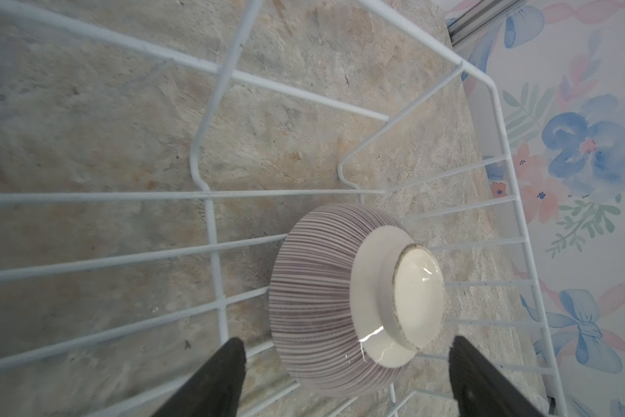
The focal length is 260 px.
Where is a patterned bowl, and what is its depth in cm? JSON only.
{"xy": [357, 282], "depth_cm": 12.5}
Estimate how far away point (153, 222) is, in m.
0.133
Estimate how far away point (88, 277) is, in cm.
11.4
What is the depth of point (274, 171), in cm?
18.4
